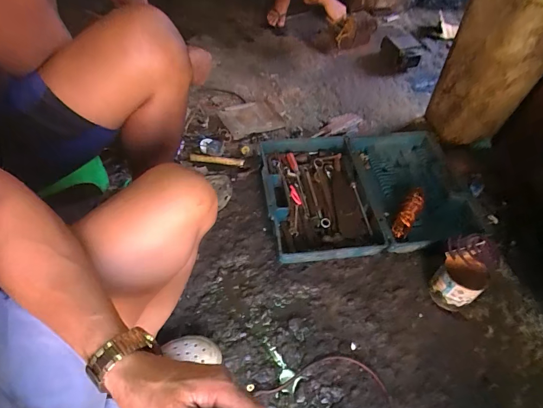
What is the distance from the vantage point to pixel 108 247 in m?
0.402

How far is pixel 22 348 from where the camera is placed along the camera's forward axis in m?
0.377

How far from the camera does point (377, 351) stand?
0.784 metres

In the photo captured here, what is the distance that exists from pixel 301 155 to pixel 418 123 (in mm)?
533

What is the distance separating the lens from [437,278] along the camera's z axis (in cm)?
83.4

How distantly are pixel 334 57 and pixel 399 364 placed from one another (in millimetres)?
1261

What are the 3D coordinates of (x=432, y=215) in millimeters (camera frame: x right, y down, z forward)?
(463, 33, 971)

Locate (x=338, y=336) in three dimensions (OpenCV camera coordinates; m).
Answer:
(0.160, 0.313, 0.801)

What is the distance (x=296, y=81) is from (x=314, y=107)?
6.37 inches

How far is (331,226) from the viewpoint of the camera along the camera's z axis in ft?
3.085

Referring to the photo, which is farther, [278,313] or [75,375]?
[278,313]

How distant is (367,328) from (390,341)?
0.060 m

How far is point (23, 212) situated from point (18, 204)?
1.1cm

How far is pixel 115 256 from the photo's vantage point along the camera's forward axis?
404 mm

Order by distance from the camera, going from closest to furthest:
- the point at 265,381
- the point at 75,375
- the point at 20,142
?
the point at 75,375
the point at 20,142
the point at 265,381

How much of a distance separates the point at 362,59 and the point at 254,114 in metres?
0.577

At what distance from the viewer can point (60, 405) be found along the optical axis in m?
0.392

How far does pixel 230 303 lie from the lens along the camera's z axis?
0.821 meters

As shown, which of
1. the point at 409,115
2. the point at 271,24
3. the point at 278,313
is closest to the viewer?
the point at 278,313

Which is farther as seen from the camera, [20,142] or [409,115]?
[409,115]

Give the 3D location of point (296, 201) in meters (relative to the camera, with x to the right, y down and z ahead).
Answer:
(0.071, -0.007, 0.975)

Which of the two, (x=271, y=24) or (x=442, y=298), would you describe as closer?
(x=442, y=298)

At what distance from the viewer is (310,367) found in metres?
0.744
